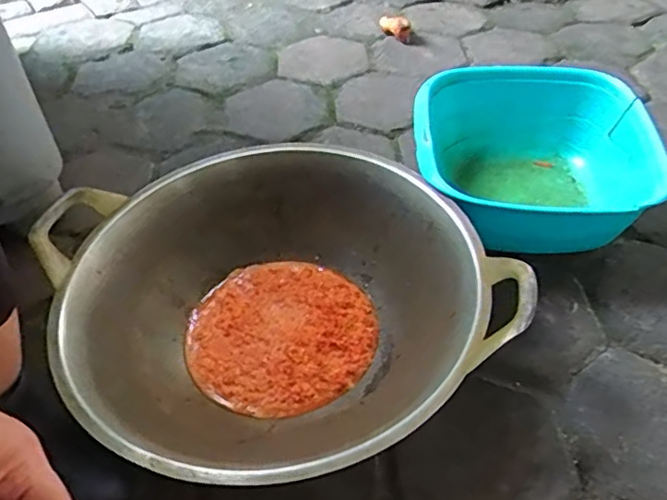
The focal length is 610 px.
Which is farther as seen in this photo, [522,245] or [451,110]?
[451,110]

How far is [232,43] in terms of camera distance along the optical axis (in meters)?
1.325

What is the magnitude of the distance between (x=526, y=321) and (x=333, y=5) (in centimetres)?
111.0

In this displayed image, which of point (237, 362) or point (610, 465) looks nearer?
point (610, 465)

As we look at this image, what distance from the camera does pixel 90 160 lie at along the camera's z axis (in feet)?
3.495

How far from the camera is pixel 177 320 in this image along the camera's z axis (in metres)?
0.762

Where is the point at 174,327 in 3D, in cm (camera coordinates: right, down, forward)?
(-19.2, 9.5, 75.6)

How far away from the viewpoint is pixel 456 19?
134.3 centimetres

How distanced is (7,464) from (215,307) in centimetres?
47.6

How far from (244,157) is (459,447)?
460 mm

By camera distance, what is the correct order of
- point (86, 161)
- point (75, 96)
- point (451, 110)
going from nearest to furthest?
point (451, 110), point (86, 161), point (75, 96)

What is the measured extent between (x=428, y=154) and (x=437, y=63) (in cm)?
46.7

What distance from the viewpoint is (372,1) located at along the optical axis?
1473mm

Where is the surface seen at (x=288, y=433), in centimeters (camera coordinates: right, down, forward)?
(-4.7, 19.3, 64.7)

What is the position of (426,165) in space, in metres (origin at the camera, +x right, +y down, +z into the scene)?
(0.124, -0.112, 0.800)

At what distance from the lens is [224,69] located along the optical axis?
4.038 feet

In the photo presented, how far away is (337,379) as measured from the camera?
698mm

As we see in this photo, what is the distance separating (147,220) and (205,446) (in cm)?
32.6

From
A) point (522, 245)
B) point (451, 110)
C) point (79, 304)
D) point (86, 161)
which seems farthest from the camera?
point (86, 161)

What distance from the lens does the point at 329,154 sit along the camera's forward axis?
81.2cm

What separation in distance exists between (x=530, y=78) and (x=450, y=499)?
61.8 centimetres

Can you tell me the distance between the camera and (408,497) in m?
0.631

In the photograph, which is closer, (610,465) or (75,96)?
(610,465)
